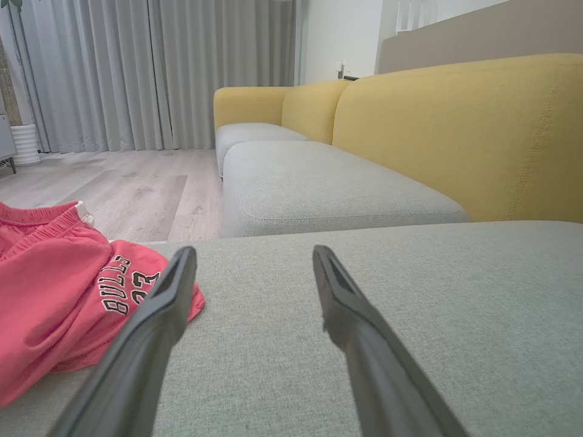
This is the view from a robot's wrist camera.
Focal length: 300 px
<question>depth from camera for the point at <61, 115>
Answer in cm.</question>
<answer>300.5 centimeters</answer>
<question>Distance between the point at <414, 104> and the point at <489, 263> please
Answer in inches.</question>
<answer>31.7 inches</answer>
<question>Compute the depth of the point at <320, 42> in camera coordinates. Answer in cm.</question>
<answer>269.6 centimeters</answer>
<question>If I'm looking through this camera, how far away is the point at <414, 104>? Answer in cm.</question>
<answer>104.0 centimeters</answer>
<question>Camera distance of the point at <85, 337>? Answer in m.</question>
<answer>0.194 meters</answer>
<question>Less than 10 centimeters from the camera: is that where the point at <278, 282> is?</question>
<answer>no</answer>
